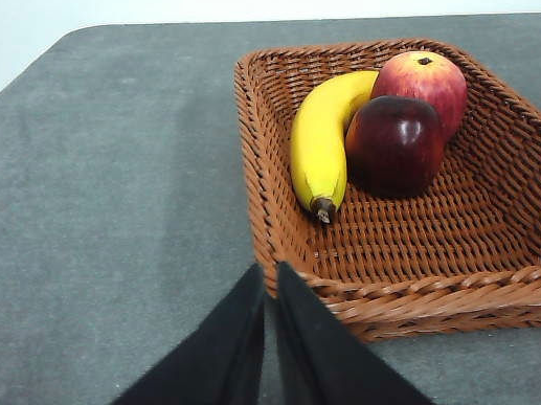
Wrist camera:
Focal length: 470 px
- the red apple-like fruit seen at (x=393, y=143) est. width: 6 cm
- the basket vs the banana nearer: the basket
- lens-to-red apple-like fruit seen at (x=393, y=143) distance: 30 cm
